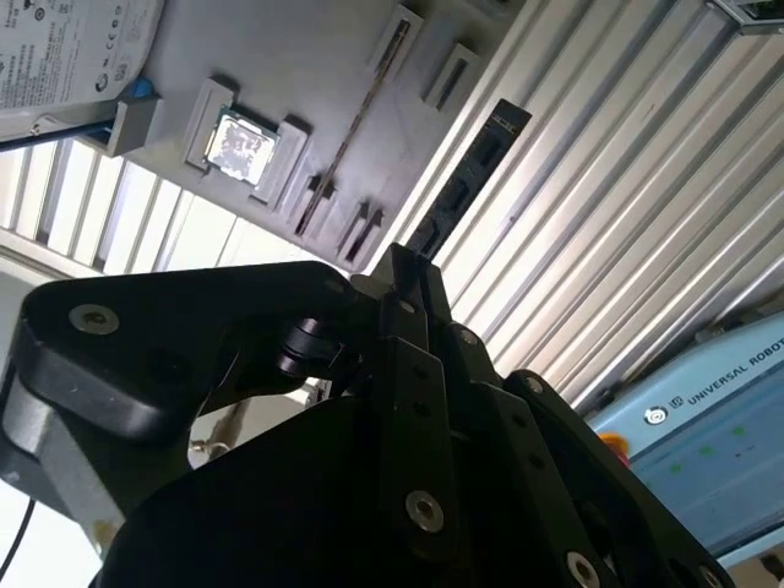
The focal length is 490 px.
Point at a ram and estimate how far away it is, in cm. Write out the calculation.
Position in the image: (474, 169)
Edges: (419, 253), (516, 106)
Span in pixels = sqrt((516 - 419)^2 + (253 - 106)^2) = 176 px
Physical span ≈ 5.2 cm
Distance = focal length * physical span / span in pixels = 490 * 5.2 / 176 = 14.5 cm
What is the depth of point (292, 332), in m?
0.103
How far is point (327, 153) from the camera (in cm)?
29.9
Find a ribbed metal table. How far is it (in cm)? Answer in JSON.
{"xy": [637, 221], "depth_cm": 32.4}
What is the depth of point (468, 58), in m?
0.255
